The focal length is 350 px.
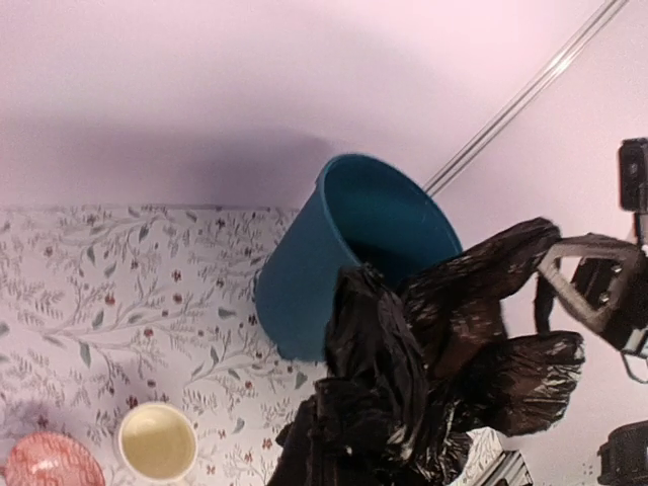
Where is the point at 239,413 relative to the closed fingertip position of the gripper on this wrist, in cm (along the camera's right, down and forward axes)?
(-11.7, 19.7, 34.6)

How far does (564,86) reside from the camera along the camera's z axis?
1.941ft

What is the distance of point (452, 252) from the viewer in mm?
478

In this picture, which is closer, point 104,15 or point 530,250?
point 530,250

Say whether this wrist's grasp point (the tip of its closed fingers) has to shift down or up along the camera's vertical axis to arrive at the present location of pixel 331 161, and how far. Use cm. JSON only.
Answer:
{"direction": "up", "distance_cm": 14.6}

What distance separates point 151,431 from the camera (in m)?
0.342

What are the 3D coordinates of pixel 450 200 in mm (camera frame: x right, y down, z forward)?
(339, -99, 863)

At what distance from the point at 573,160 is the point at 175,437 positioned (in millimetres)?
864

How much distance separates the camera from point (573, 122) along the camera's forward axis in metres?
0.586

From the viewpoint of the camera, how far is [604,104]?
1.713 ft

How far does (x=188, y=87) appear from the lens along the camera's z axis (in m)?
0.399

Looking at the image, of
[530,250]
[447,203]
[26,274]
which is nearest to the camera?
[530,250]

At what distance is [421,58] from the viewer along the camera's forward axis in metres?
0.497

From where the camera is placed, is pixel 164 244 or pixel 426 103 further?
pixel 426 103

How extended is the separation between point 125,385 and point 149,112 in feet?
1.194

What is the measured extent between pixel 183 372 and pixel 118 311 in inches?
5.03

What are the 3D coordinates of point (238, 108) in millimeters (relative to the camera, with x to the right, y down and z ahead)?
(-119, -187, 465)

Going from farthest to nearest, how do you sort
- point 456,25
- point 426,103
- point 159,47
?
1. point 426,103
2. point 456,25
3. point 159,47

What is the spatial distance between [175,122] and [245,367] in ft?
1.224

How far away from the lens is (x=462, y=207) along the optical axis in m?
0.836

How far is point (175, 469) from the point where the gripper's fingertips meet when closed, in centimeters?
32.6

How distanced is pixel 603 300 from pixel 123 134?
1.817 feet

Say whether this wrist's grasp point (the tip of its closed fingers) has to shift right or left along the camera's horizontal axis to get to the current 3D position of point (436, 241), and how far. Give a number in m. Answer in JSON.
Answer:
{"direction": "right", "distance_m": 0.176}

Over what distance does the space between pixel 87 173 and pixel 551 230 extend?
0.567 m

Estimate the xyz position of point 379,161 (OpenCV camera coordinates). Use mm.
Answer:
(84, -111, 485)

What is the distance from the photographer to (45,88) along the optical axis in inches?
11.62
